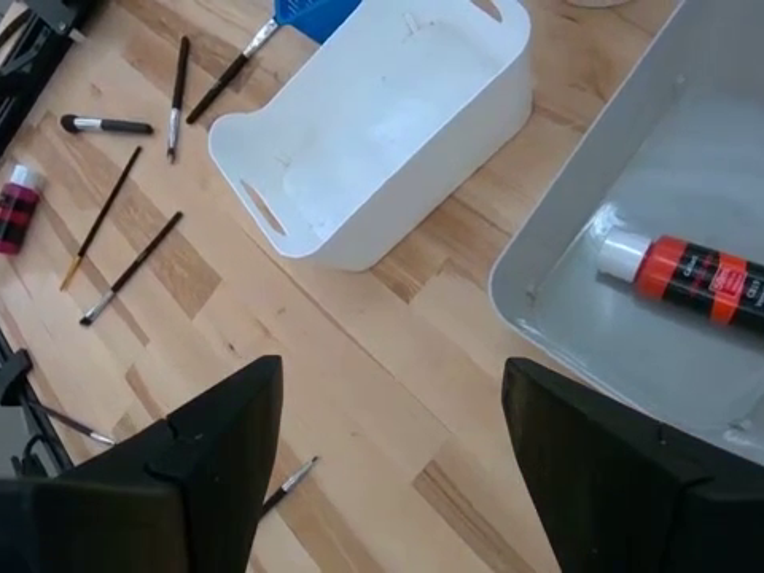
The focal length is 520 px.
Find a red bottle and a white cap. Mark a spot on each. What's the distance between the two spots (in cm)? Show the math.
Red bottle: pixel (756, 300), depth ≈ 24.6 cm
White cap: pixel (626, 245), depth ≈ 28.1 cm
Gap in the image plane ≈ 5.3 cm
Depth gap = 28.1 - 24.6 = 3.5 cm
Distance = √(gap in the image plane² + depth gap²) = √(5.3² + 3.5²) = 6.4 cm
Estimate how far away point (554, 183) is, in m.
0.26
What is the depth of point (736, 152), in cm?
29.0
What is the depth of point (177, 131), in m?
0.51
